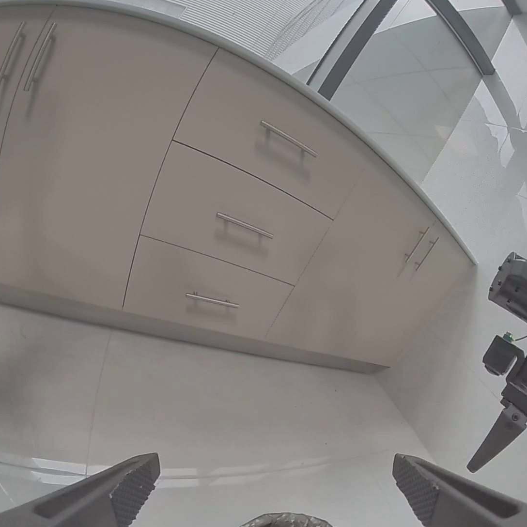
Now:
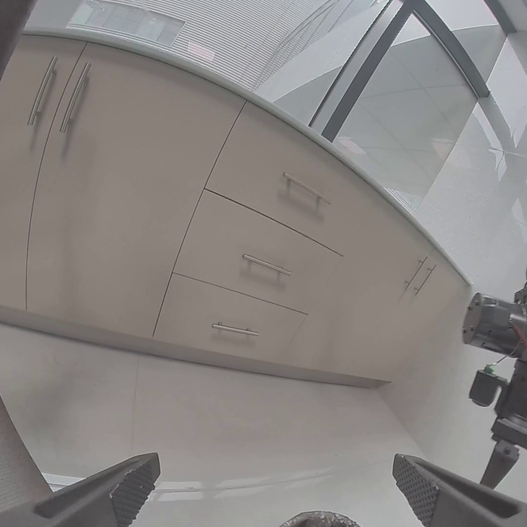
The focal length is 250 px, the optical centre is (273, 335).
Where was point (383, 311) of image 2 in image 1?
[381, 286]
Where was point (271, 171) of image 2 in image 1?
[248, 120]
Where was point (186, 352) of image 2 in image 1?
[163, 327]
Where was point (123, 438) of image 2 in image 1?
[84, 417]
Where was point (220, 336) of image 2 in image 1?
[197, 308]
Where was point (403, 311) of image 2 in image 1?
[403, 287]
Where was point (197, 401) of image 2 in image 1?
[171, 380]
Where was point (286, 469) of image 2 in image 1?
[267, 458]
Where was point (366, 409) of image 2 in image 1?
[362, 395]
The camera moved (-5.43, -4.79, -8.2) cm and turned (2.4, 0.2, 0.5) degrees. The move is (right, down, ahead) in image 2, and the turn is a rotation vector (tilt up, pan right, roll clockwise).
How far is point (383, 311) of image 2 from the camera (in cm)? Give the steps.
Match in image 1: (381, 286)
Lens distortion: too large to triangulate
Depth ≈ 95.5 cm
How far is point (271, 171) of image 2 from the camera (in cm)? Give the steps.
Match in image 1: (248, 120)
Lens distortion: too large to triangulate
Depth ≈ 53.1 cm
